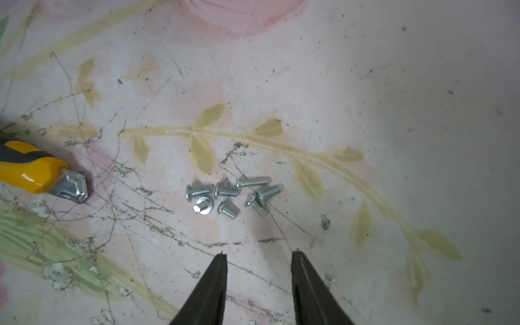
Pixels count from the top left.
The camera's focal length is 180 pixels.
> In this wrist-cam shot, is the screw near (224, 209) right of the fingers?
no
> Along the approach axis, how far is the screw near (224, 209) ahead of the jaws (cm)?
4.0
